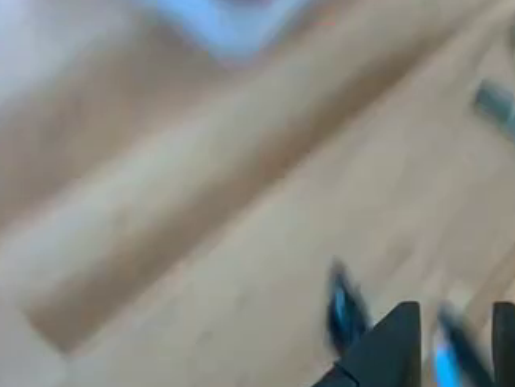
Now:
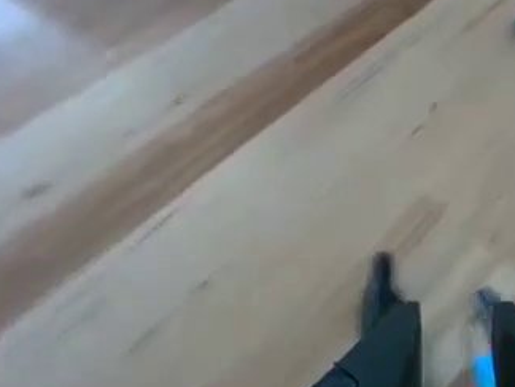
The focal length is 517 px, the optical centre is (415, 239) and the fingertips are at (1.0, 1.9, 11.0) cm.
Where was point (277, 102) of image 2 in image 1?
[295, 155]
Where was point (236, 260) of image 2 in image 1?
[268, 278]
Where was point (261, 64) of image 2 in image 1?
[283, 123]
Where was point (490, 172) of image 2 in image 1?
[448, 218]
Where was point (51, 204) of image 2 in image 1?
[130, 230]
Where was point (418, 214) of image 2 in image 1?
[396, 249]
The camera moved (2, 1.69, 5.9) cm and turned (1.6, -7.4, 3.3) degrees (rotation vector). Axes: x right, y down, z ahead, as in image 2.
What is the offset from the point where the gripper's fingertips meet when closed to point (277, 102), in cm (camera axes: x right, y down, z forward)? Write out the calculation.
In image 1: (295, 155)
Lens distortion: small
Corrected for the turn = (295, 155) rotated by (-1.6, 7.4, -3.3) degrees = (360, 176)
Shift in x = 360 - 277 = 83 px
Pixels from centre = 360 - 415 = -55 px
Depth = (focal length · move right - pixels from centre · move ahead) / shift = (517 · 2 - (-55) · 5.9) / 83 = (1034 - (-324.5)) / 83 = 1358.5 / 83 = 16.4 cm
Right of the camera = (x - centre x) · depth / focal length = (277 - 415) · 16.4 / 517 = -4.4 cm
Down from the camera = (y - centre y) · depth / focal length = (102 - 239) · 16.4 / 517 = -4.3 cm
From the fingertips = (right, down, depth) - fingertips = (-4.4, -4.3, 16.4) - (1.0, 1.9, 11.0) = (-5.4, -6.2, 5.4) cm
If I closed now, would that point be between the fingertips? no
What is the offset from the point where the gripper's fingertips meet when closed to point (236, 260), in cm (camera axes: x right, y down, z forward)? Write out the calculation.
In image 1: (268, 278)
Lens distortion: small
Corrected for the turn = (268, 278) rotated by (-1.6, 7.4, -3.3) degrees = (340, 298)
Shift in x = 340 - 236 = 104 px
Pixels from centre = 340 - 415 = -75 px
Depth = (focal length · move right - pixels from centre · move ahead) / shift = (517 · 2 - (-75) · 5.9) / 104 = (1034 - (-442.5)) / 104 = 1476.5 / 104 = 14.2 cm
Right of the camera = (x - centre x) · depth / focal length = (236 - 415) · 14.2 / 517 = -4.9 cm
Down from the camera = (y - centre y) · depth / focal length = (260 - 239) · 14.2 / 517 = 0.6 cm
From the fingertips = (right, down, depth) - fingertips = (-4.9, 0.6, 14.2) - (1.0, 1.9, 11.0) = (-5.9, -1.3, 3.2) cm
If I closed now, would that point be between the fingertips? no
